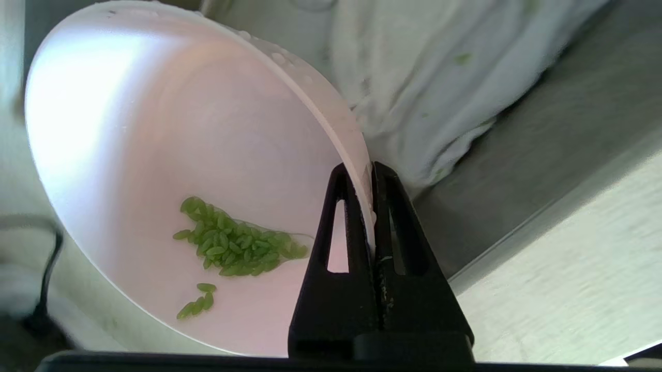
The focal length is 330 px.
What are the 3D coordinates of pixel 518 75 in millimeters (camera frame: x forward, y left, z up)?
(317, -179, 108)

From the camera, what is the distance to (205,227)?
0.675 ft

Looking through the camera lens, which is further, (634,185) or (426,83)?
(426,83)

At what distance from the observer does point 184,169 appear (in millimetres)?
199

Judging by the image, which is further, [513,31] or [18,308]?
[18,308]

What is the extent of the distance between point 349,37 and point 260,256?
287 millimetres

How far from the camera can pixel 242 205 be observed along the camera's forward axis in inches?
7.95

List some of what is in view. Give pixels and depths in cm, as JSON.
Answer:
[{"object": "tilted pinkish-white bowl", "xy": [155, 129], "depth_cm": 18.5}]

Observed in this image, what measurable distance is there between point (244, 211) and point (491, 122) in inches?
10.86

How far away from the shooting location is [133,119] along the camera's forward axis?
6.95 inches

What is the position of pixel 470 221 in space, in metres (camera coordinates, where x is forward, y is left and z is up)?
(0.388, -0.161, -0.040)

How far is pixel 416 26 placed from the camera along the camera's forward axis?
1.096 feet

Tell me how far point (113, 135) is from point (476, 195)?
1.142ft

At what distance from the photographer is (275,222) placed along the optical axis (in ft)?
0.65

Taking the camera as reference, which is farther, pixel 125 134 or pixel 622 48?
pixel 622 48

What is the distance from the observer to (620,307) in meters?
0.19

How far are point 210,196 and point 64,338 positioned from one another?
0.42 meters

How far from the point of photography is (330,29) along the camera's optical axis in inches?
15.69
